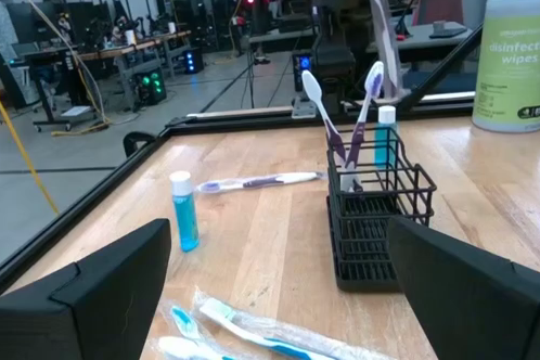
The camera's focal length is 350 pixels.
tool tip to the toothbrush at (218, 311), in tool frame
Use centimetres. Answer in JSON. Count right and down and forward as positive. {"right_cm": -3.4, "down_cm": 17.1, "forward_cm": 15.3}
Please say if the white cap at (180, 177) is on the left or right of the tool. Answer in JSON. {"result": "left"}
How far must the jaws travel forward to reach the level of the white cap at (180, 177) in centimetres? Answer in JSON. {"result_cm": 26.1}
